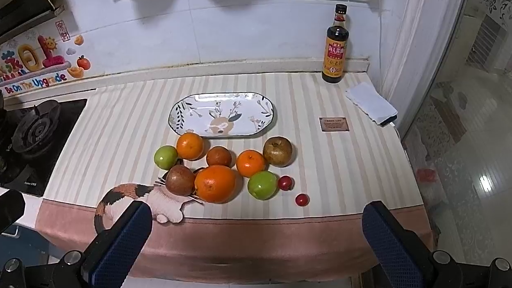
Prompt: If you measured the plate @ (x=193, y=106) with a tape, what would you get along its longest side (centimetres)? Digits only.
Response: 28.7

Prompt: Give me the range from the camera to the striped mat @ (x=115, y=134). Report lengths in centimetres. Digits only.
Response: 65.0

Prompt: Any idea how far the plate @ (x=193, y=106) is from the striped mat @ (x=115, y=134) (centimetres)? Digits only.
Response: 24.6

